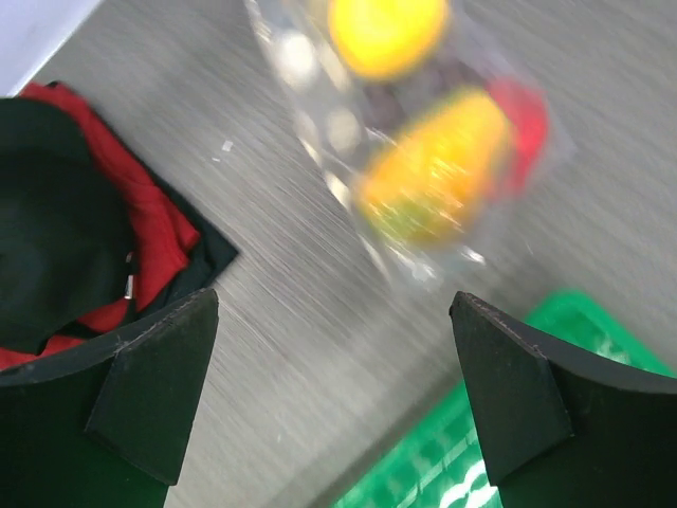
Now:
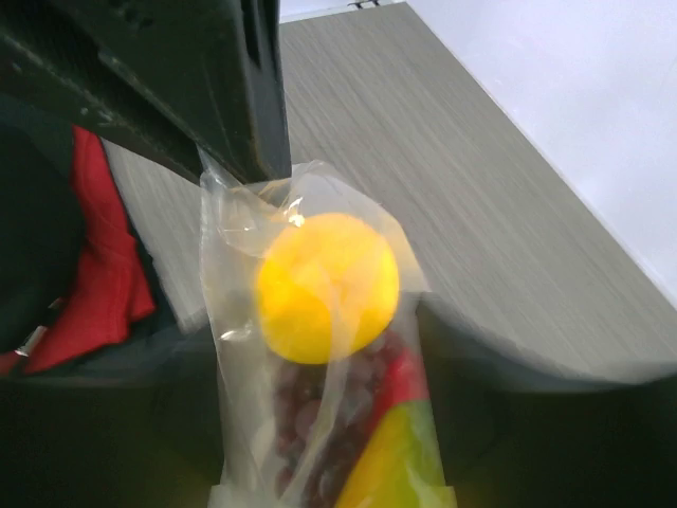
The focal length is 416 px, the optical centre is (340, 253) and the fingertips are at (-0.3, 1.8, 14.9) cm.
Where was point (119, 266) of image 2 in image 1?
[158, 213]
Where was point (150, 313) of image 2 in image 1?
[198, 238]
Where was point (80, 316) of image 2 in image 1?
[150, 259]
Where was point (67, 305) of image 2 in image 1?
[138, 255]
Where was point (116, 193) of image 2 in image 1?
[132, 156]
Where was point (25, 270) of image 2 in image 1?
[93, 244]
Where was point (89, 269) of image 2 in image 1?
[139, 223]
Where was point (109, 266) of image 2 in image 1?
[152, 216]
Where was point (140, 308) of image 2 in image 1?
[187, 237]
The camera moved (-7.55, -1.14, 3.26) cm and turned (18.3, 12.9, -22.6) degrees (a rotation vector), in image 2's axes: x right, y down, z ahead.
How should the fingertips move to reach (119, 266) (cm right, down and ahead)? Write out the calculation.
Match in image 1: (158, 213)
Lens distortion: small
With the camera's turn undone = (158, 213) rotated by (-18.3, -12.9, 22.6) degrees = (43, 251)
Disparity in x = 43 − 119 = -76 px
Pixels from centre = 43 − 340 = -297 px
Depth = (focal length × move right − pixels from centre × move ahead) / disparity = (416 × (-7.55) − (-297) × 3.26) / (-76) = (-3140.8 − (-968.22)) / (-76) = -2172.58 / (-76) = 28.6 cm
Right of the camera ≈ -15.4 cm
Down from the camera ≈ 0.9 cm
From the fingertips = (right, down, depth) − fingertips = (-15.4, 0.9, 28.6) − (-0.3, 1.8, 14.9) = (-15.1, -0.9, 13.7) cm
Between the fingers? no
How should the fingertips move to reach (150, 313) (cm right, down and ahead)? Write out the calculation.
Match in image 1: (198, 238)
Lens distortion: small
With the camera's turn undone = (198, 238) rotated by (-18.3, -12.9, 22.6) degrees = (72, 295)
Disparity in x = 72 − 150 = -78 px
Pixels from centre = 72 − 340 = -268 px
Depth = (focal length × move right − pixels from centre × move ahead) / disparity = (416 × (-7.55) − (-268) × 3.26) / (-78) = (-3140.8 − (-873.68)) / (-78) = -2267.12 / (-78) = 29.1 cm
Right of the camera = (x − centre x) × depth / focal length = (150 − 340) × 29.1 / 416 = -13.3 cm
Down from the camera = (y − centre y) × depth / focal length = (313 − 253) × 29.1 / 416 = 4.2 cm
From the fingertips = (right, down, depth) − fingertips = (-13.3, 4.2, 29.1) − (-0.3, 1.8, 14.9) = (-13.0, 2.4, 14.2) cm
Between the fingers? no
